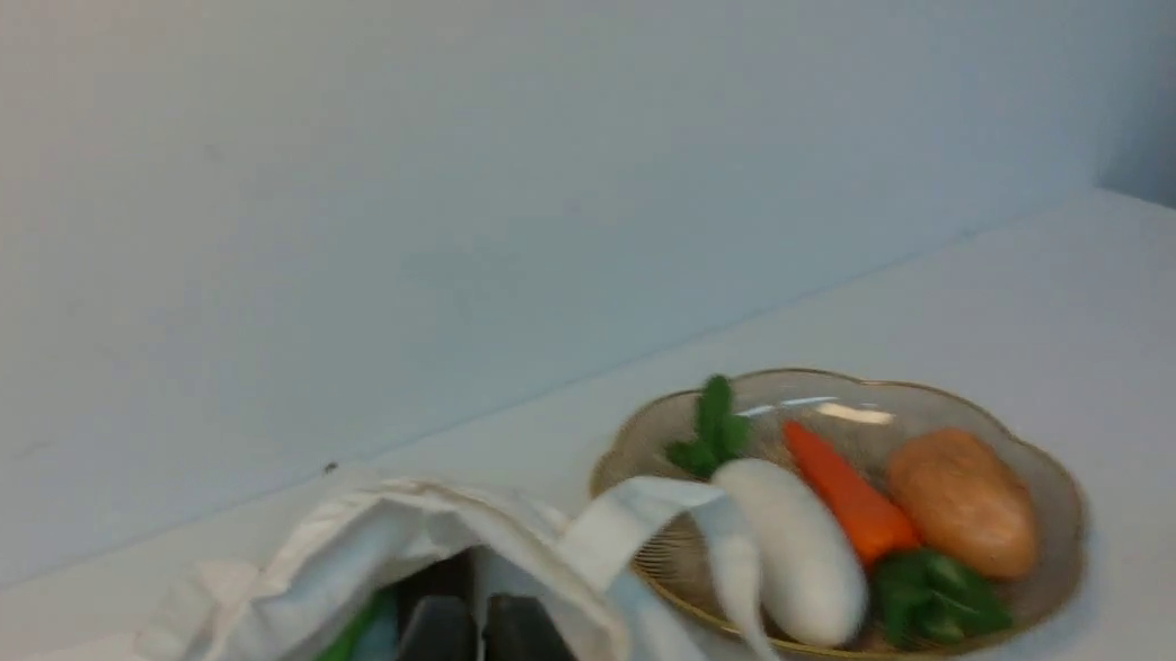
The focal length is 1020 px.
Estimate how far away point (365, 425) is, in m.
0.677
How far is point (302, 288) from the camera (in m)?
0.602
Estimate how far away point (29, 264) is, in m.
0.518
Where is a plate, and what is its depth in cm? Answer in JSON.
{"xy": [867, 415], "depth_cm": 63.3}
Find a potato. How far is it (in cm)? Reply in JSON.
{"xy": [957, 488], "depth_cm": 51.8}
